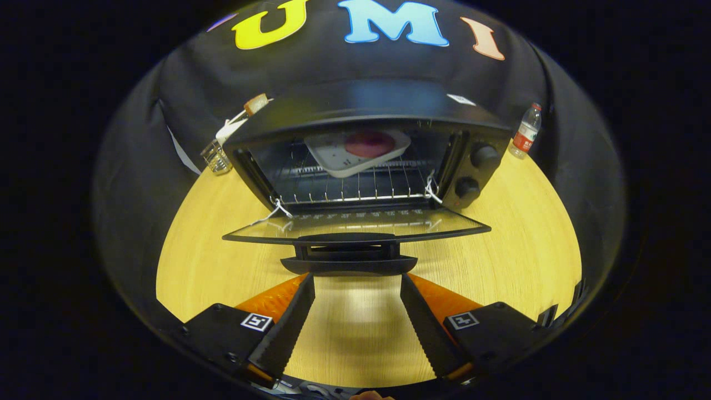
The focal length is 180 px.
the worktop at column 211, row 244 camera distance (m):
0.236
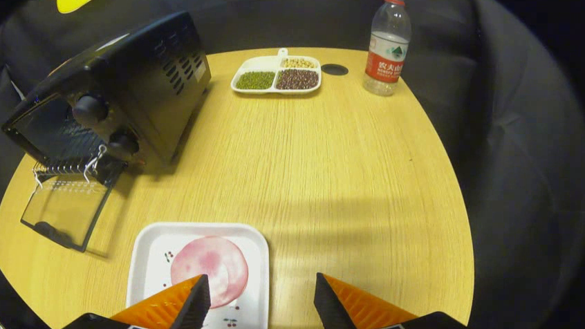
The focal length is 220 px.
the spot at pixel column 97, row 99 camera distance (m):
0.138
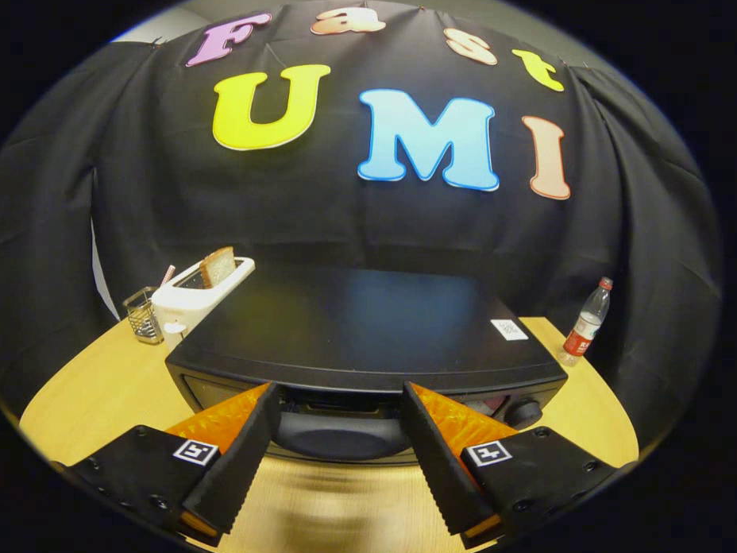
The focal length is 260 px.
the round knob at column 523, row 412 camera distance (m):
0.146
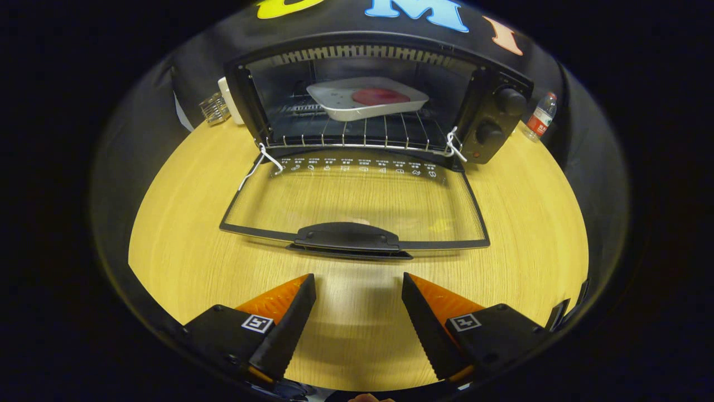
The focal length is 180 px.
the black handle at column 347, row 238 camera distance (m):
0.127
